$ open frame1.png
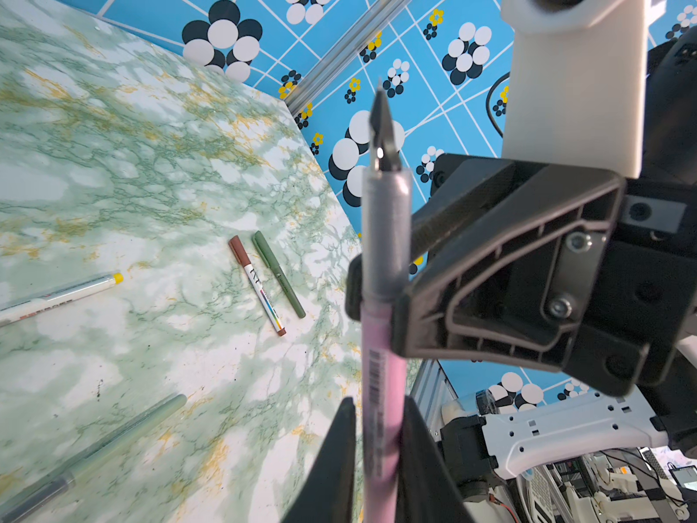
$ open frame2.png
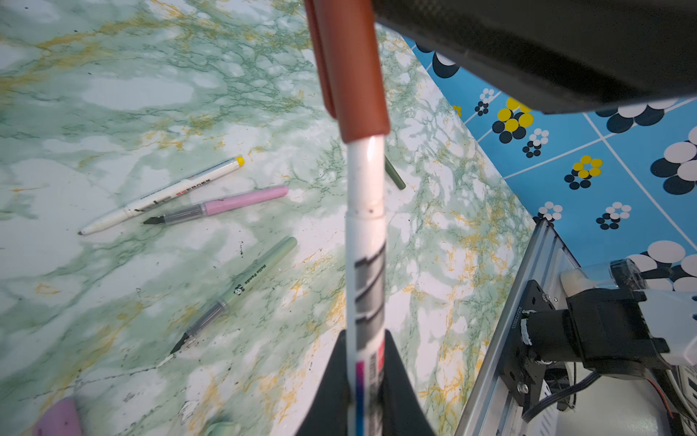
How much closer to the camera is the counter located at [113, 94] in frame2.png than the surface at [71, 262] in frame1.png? 4 centimetres
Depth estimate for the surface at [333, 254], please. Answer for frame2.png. 27 centimetres
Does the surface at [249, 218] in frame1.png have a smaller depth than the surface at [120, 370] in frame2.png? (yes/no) No
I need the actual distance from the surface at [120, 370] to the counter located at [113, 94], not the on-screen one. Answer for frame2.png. 22 centimetres
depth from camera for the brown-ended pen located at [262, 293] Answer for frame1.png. 40 centimetres
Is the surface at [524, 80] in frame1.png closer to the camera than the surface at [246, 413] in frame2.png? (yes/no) Yes
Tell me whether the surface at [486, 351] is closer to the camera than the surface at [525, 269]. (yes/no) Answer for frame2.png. Yes
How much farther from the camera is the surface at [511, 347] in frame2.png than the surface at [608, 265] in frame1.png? 25 centimetres
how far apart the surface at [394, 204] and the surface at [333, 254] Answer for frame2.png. 12 centimetres
